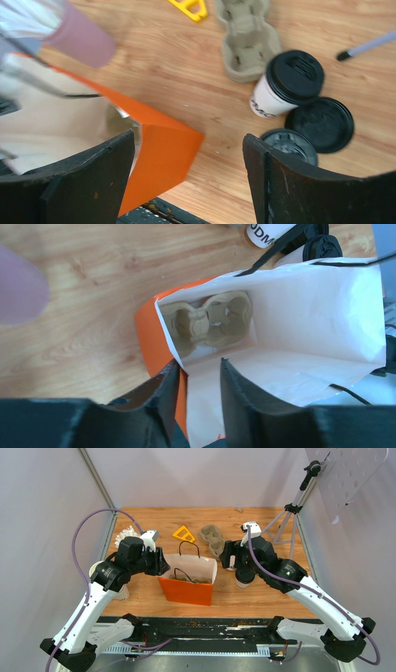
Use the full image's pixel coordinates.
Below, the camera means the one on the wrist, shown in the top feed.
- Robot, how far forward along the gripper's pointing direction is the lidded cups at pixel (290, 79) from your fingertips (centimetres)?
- About 13.8 cm.
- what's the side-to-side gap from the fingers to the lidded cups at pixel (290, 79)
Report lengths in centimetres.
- Right 14.2 cm.
